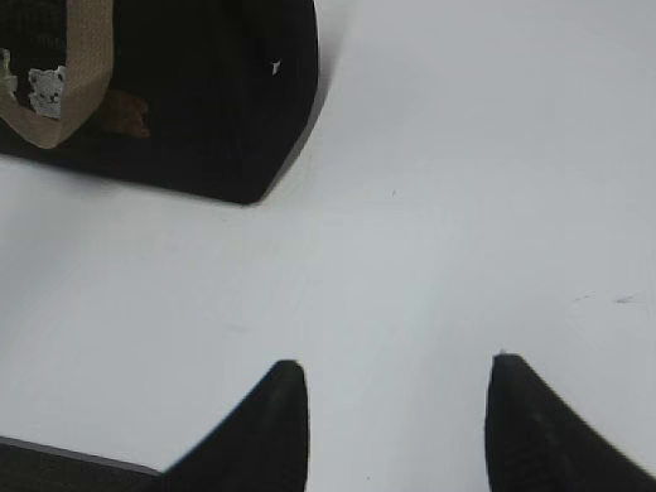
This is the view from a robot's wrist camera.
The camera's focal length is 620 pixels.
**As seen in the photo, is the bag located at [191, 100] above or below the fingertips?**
In the photo, the bag located at [191, 100] is above the fingertips.

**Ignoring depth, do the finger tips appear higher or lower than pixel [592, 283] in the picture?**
In the picture, the finger tips appear lower than pixel [592, 283].

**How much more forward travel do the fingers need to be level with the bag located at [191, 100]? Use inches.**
I'd say 11.2 in.

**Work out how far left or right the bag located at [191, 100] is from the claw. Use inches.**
Maybe 4.7 in left.

